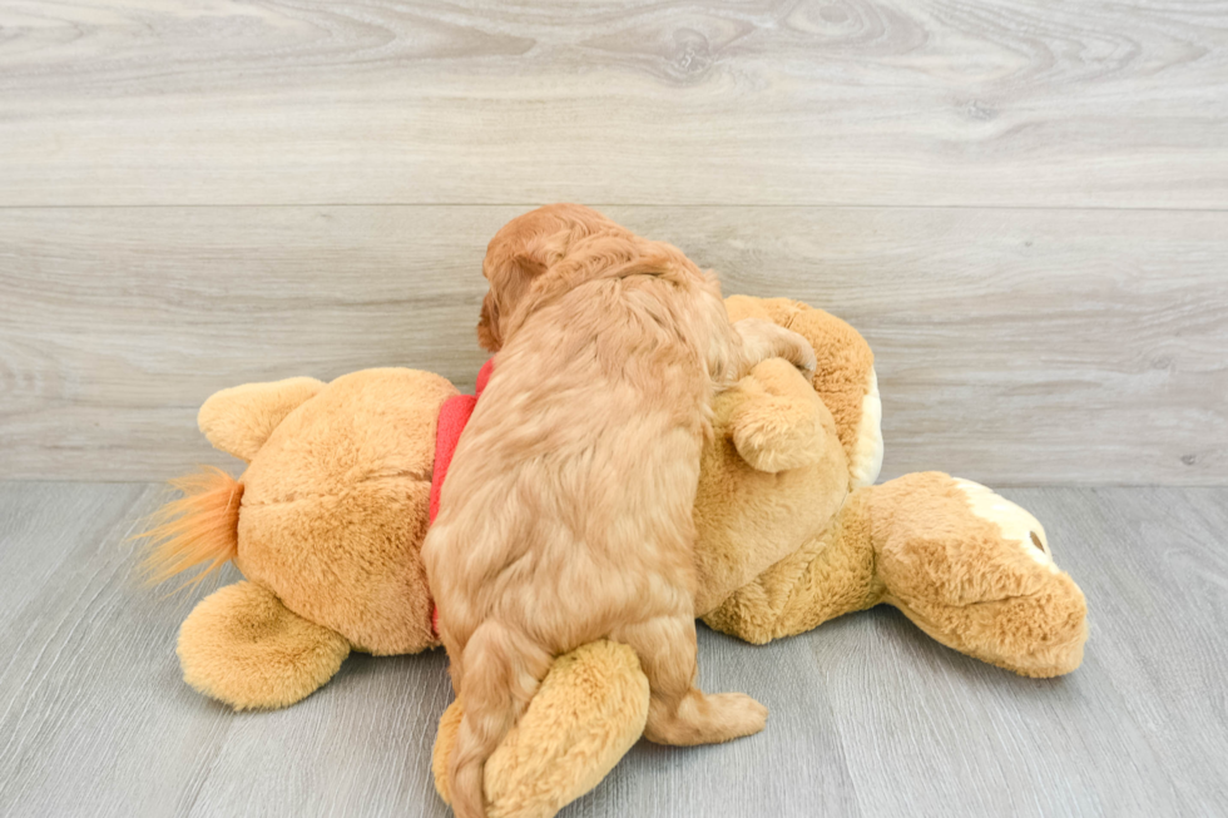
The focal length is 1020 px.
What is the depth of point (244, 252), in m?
0.696
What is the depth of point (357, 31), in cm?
63.6
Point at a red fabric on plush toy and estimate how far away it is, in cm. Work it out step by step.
Location: (450, 441)
Endpoints: (435, 634), (488, 361)
Span in the image = √((488 - 435)² + (634 - 361)²) = 278 px
True span ≈ 16.0 cm
Distance from the camera = focal length · true span / span in the image = 1020 · 16.0 / 278 = 58.7 cm
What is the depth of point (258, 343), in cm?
72.7
